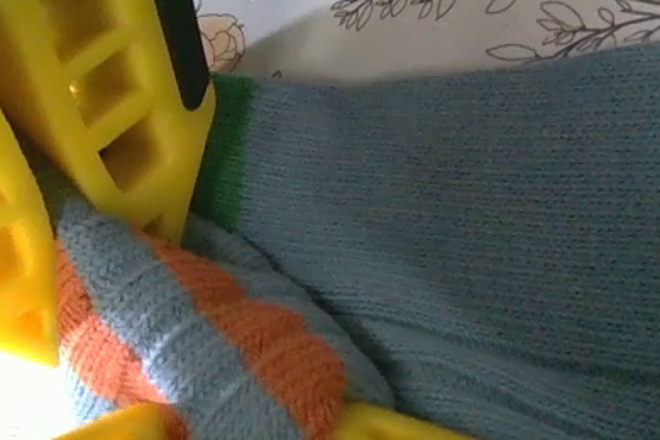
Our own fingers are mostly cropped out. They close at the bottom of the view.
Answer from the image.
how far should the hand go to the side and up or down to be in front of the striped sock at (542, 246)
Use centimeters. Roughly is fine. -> 4 to the right, 2 up
